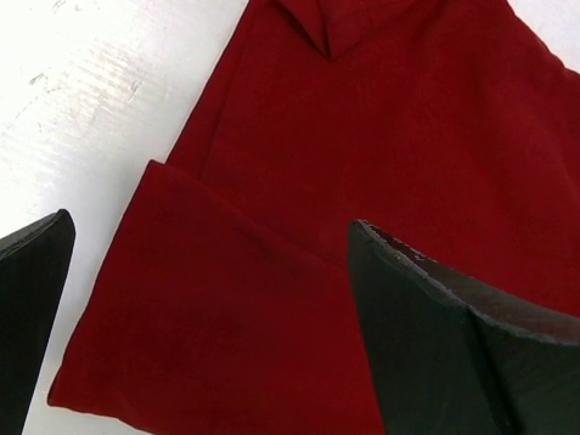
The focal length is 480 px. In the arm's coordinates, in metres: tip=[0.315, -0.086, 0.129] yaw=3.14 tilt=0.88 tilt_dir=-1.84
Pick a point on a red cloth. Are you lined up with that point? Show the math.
Red cloth: pixel (362, 156)
Spot straight below the gripper: (153, 194)
Offset right in the picture ≈ 0.126 m
Offset up in the picture ≈ 0.021 m
Picture right, in the arm's axes = (cos(yaw), sin(yaw)) = (cos(3.14), sin(3.14)) = (-1.000, 0.002)
Picture up, in the arm's axes = (-sin(yaw), cos(yaw)) = (-0.002, -1.000)
Move = offset right · picture right + offset up · picture up = 0.126 · (-1.000, 0.002) + 0.021 · (-0.002, -1.000) = (-0.126, -0.021) m
Target = tip + move = (0.315, -0.086) + (-0.126, -0.021) = (0.189, -0.107) m
Distance to move = √((-0.126)² + (-0.021)²) = 0.128 m
Lined up (within 0.02 m)? 0.128 ≥ 0.02, so no
